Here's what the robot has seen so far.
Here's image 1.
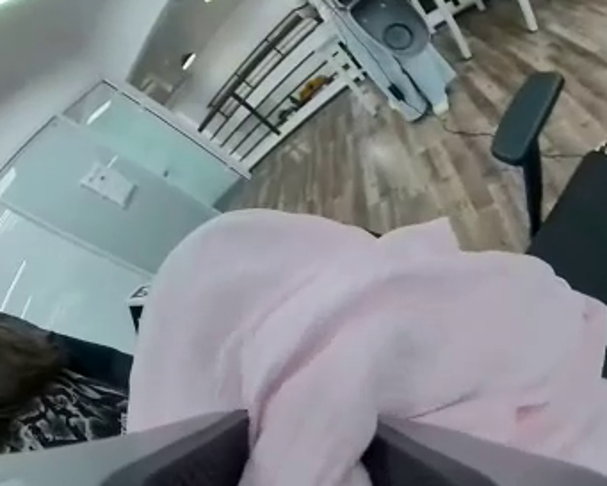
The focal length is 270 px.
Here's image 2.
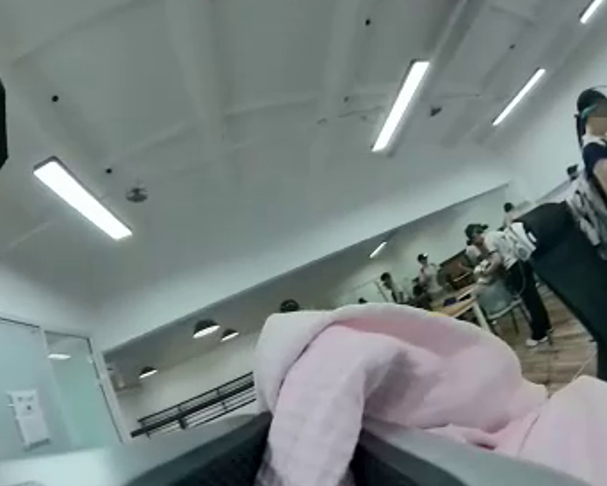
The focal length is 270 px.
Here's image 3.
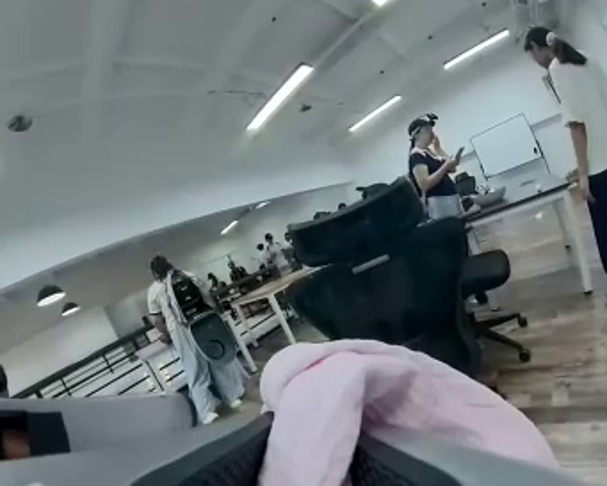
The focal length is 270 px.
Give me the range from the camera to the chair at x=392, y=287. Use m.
0.68
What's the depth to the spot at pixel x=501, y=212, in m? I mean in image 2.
4.87
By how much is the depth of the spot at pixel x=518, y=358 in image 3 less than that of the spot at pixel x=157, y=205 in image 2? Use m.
2.32
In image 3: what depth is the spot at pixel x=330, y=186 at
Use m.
6.35
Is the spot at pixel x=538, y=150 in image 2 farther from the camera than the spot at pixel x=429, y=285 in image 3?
yes
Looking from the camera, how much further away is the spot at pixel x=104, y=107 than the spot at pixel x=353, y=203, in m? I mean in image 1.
0.67
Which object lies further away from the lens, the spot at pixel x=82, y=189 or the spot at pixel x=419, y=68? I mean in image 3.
spot at pixel x=419, y=68
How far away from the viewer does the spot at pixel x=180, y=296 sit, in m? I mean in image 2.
3.33
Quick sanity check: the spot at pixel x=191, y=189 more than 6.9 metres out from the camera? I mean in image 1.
no
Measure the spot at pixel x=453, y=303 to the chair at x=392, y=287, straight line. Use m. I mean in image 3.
0.23
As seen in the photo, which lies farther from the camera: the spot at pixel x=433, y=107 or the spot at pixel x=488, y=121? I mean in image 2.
spot at pixel x=488, y=121
